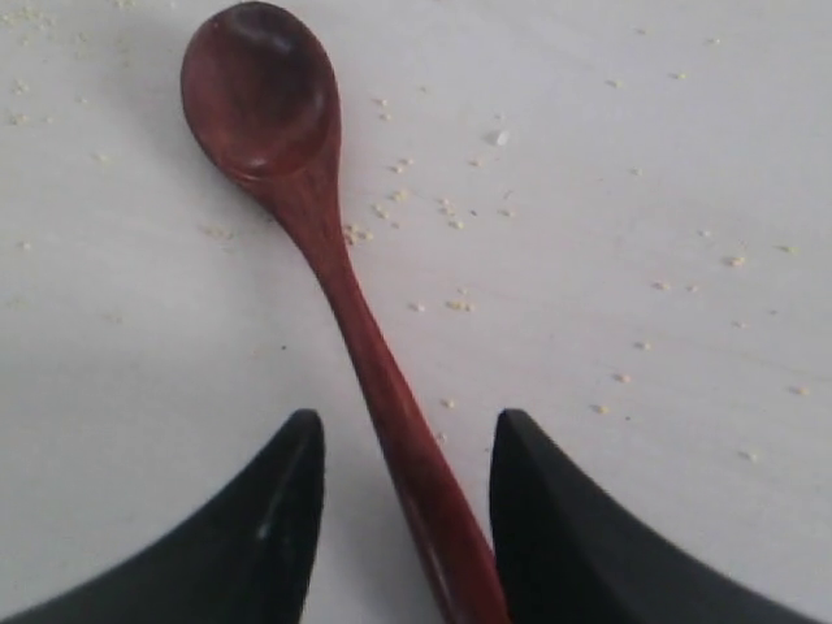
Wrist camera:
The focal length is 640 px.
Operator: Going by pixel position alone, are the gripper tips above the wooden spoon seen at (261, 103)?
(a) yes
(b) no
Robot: b
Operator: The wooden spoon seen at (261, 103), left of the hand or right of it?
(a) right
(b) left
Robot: b
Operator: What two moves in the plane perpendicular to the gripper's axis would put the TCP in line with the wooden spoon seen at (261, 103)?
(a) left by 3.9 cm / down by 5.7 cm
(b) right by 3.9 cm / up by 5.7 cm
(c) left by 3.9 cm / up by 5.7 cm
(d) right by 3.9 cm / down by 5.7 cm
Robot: c
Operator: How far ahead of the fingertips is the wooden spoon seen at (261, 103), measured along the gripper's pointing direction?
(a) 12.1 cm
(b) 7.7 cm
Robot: b
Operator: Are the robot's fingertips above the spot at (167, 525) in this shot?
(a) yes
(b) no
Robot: a
